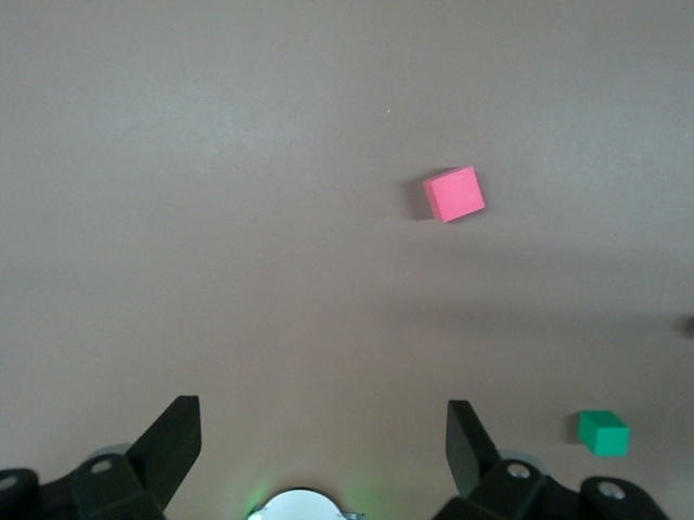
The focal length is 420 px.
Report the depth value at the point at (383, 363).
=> ~26.6in
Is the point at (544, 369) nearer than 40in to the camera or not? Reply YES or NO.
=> YES
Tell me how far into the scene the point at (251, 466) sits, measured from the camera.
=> ~28.1in
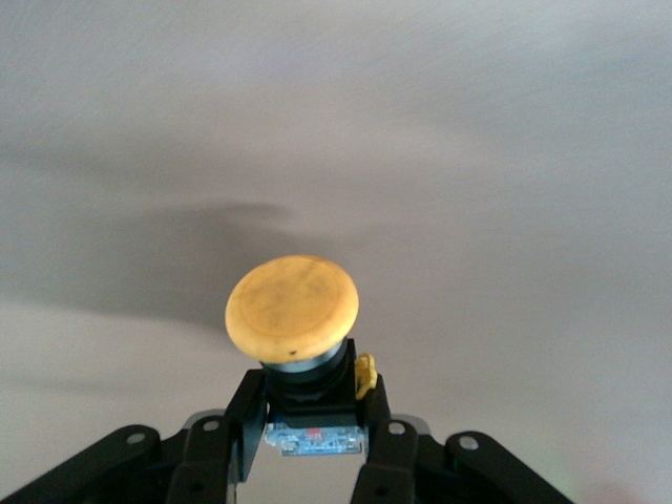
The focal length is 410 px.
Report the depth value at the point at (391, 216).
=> ~6.8in
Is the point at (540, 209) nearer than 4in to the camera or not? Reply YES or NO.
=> NO
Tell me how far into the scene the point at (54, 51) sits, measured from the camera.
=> ~5.2in
